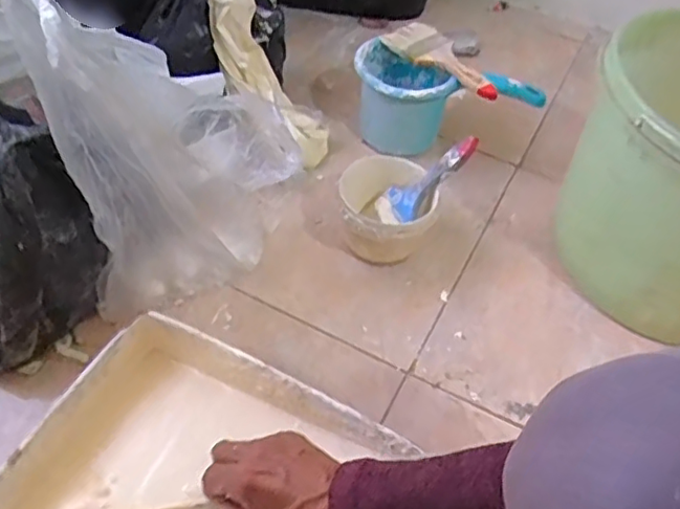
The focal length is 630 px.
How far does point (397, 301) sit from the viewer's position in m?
0.746

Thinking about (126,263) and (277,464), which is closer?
(277,464)

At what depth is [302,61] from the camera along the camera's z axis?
1.129m

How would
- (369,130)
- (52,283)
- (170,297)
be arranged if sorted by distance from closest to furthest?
(52,283) < (170,297) < (369,130)

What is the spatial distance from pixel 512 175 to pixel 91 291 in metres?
0.576

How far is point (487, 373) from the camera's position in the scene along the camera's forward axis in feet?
2.246

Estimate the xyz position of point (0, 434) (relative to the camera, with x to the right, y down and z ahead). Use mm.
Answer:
(-326, 173, 606)

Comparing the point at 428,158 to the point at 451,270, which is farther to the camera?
the point at 428,158

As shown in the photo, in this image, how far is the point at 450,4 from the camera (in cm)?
140.0

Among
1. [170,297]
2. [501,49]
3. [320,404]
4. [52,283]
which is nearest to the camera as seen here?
[320,404]

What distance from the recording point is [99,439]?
56.9 cm

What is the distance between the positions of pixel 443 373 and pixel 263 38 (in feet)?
1.747

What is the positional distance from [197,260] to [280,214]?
14.5 cm

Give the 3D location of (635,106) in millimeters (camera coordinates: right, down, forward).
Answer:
(276, -138, 591)

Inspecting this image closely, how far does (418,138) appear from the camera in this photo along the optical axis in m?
0.895

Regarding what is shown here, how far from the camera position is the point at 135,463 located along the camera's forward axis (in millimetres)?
572

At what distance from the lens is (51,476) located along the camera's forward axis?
20.86 inches

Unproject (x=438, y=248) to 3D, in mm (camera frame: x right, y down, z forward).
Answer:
(125, -7, 802)

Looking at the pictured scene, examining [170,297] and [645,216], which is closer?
[645,216]

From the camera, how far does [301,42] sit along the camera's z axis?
119.0 cm

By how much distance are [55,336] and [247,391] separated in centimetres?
21.7

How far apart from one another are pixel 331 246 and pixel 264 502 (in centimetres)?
39.1

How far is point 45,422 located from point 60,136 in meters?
0.240
